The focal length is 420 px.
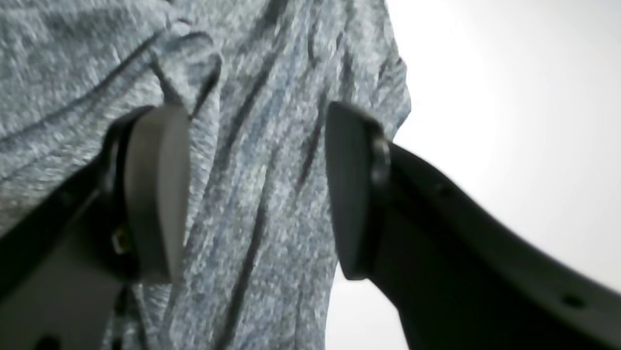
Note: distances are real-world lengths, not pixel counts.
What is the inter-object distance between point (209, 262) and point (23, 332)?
0.130 m

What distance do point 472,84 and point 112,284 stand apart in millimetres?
239

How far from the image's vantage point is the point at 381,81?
0.760 feet

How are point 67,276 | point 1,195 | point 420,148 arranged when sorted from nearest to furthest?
point 67,276
point 1,195
point 420,148

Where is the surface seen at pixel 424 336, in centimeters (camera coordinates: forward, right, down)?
(7.9, 1.9, 2.8)

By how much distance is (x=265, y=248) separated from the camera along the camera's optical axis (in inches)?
7.73

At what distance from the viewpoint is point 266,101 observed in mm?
205

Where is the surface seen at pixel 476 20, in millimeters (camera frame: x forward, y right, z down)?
(271, 102, -97)

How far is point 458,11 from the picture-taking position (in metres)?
0.267

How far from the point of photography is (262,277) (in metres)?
0.194

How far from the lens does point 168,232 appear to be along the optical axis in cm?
8.9

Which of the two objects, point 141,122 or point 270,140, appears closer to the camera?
point 141,122

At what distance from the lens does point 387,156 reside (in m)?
0.087

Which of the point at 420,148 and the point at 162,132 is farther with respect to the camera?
the point at 420,148

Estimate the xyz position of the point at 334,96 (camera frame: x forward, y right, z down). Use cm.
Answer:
(22.1, 1.2, -4.2)

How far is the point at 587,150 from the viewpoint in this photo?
0.972ft

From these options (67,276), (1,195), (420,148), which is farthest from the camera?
(420,148)

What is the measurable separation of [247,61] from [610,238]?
258 millimetres

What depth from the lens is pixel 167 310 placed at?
17.4cm

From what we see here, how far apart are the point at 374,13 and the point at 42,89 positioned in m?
0.176

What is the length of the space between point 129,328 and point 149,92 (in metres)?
0.104

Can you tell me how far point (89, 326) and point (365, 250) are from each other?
57 mm

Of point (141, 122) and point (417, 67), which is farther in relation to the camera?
point (417, 67)
